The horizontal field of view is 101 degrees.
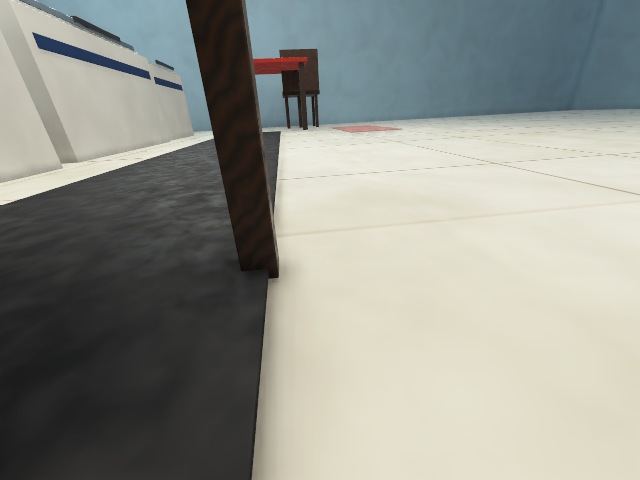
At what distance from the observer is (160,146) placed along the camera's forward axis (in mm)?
2074

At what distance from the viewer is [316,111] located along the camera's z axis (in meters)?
3.857

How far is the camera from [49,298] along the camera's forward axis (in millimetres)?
260

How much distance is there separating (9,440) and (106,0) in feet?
19.320

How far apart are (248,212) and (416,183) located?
50.9 centimetres

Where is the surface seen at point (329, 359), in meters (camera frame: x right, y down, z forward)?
(0.007, 0.089, 0.197)

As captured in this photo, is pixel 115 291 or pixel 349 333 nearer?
pixel 349 333

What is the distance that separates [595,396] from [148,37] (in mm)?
5754

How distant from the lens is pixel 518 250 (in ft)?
1.080

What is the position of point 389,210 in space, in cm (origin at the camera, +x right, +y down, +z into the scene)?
(12.7, -5.4, 48.5)

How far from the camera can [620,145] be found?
3.376 ft

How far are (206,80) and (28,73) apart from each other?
1.704 m

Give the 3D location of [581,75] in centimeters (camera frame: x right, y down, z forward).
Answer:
(500.0, -314.5, 507.2)

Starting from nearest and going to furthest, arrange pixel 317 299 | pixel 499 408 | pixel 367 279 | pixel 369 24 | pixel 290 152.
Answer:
pixel 499 408 → pixel 317 299 → pixel 367 279 → pixel 290 152 → pixel 369 24

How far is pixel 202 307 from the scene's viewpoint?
236 mm

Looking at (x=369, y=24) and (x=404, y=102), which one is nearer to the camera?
(x=369, y=24)

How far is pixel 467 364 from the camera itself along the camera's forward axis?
0.614 ft

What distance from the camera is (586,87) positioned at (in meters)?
5.009

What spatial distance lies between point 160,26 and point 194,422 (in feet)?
18.449

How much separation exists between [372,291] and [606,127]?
7.998 ft

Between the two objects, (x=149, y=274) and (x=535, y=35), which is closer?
(x=149, y=274)

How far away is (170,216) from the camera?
470 mm

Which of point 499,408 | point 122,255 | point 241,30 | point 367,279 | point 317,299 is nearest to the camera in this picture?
point 499,408
